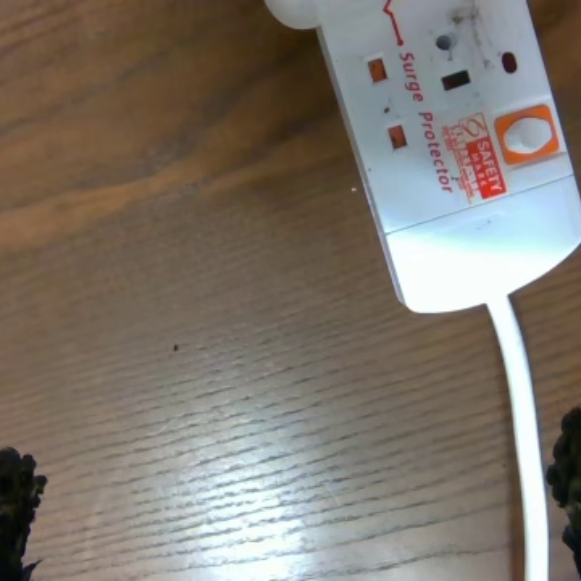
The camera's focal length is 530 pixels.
What is the two-direction offset between the gripper axis and the white adapter at x=436, y=71?
2.0 inches to the right; 2.6 inches up
How far does the arm still need to advance before the fingertips are even with the white adapter at x=436, y=71?
4.2 inches
